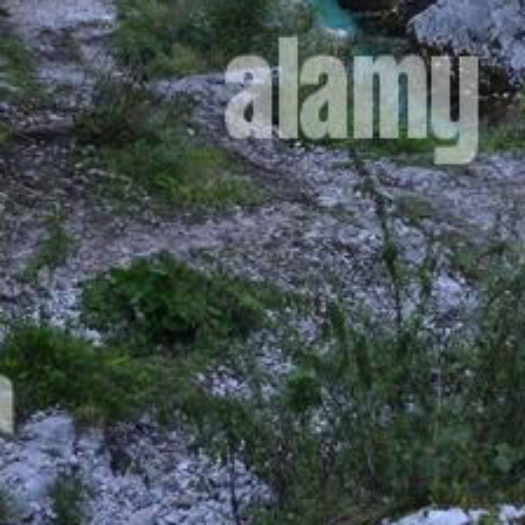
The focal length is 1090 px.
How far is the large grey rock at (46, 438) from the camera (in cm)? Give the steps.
Edge pixels: (18, 436), (75, 436)
True span: about 28.3 cm
Span in pixels = 75 - 18 = 57 px
Depth = focal length * true span / span in pixels = 1090 * 28.3 / 57 = 541.2 cm
